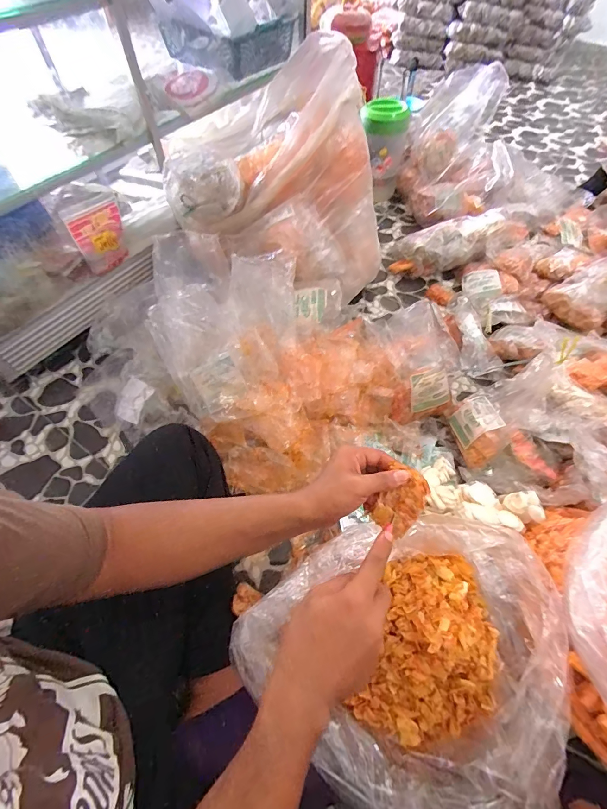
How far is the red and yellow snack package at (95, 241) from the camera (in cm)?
86.5
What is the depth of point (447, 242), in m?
1.03
